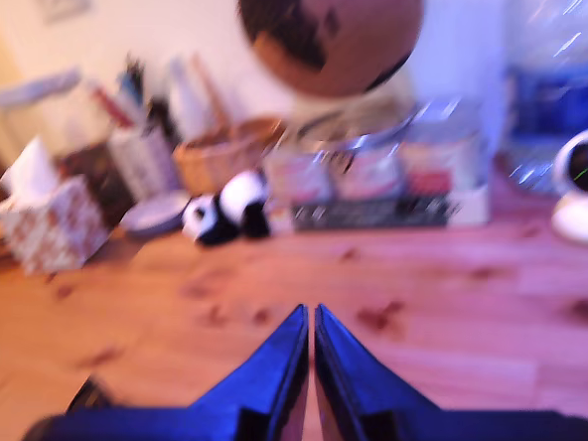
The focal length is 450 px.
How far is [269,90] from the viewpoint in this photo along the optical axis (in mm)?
878

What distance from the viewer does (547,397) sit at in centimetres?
34.2

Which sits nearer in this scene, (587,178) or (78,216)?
(587,178)

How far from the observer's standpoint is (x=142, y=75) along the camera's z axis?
0.937m

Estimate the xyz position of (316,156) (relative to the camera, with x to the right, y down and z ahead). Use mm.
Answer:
(32, -90, 632)

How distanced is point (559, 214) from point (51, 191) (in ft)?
2.445

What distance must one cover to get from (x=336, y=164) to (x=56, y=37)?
0.759m

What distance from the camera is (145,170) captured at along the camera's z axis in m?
0.905

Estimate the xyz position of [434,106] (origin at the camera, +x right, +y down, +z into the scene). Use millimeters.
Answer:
(214, -173, 681)

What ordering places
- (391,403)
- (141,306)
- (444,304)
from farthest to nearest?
(141,306) > (444,304) > (391,403)

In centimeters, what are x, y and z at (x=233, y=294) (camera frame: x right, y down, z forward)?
(-7.7, 9.5, 57.5)

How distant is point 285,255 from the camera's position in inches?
24.92

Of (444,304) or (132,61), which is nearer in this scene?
(444,304)

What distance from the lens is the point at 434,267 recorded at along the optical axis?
0.525 metres

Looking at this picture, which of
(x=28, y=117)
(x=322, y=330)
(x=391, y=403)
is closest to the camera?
(x=391, y=403)

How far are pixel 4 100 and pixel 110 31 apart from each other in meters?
0.324

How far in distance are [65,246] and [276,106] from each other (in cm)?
45.8

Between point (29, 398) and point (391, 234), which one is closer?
point (29, 398)

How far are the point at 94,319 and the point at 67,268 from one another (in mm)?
211

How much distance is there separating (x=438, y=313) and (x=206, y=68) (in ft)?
2.203

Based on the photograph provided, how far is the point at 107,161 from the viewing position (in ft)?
3.038

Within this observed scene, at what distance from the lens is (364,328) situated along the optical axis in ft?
1.510

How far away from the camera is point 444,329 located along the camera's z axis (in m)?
0.433
